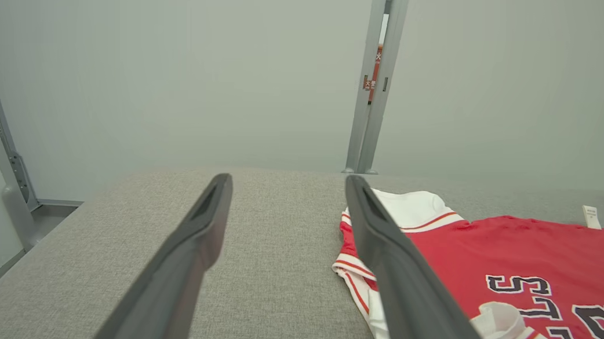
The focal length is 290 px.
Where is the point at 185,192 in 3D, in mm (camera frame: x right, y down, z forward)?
(-171, 35, 406)

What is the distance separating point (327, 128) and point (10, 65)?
0.855 metres

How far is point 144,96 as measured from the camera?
0.711 meters

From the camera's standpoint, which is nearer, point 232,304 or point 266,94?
point 232,304

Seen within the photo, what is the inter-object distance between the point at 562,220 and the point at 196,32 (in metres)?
0.784

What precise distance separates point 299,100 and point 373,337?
0.606m

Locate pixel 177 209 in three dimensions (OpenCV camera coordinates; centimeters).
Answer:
(-16.5, 5.4, 36.6)

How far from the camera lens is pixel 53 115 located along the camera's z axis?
71.5 centimetres

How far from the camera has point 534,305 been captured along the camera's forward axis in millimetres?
268

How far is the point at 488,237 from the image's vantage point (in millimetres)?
348

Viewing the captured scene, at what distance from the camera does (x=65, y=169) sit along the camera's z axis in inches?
31.04

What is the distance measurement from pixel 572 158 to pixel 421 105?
1.696 ft

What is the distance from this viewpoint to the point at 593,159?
871 millimetres

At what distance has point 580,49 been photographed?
72.6 cm

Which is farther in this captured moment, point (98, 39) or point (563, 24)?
point (563, 24)

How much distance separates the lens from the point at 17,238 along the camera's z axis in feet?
2.025

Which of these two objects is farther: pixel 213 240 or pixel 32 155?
pixel 32 155
